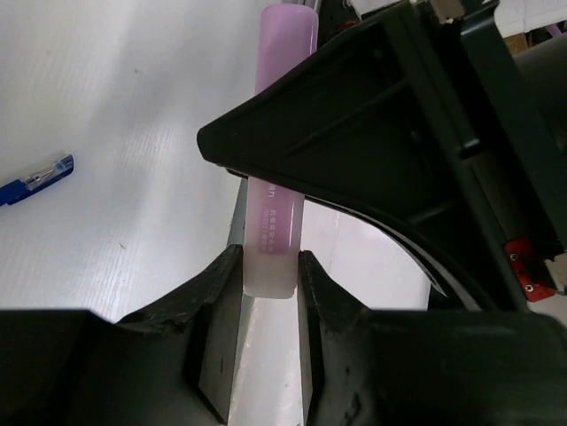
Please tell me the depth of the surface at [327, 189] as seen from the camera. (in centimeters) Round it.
12 cm.
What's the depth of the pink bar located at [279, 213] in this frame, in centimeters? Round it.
About 14 cm.
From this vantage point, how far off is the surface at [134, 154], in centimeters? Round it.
It's 29 cm away.
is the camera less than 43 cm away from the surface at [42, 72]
yes
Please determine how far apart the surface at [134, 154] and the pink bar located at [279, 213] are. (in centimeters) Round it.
Roughly 20 cm.
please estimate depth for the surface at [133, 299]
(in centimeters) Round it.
Depth: 30 cm.
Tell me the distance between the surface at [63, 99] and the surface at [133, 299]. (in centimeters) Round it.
It's about 17 cm.
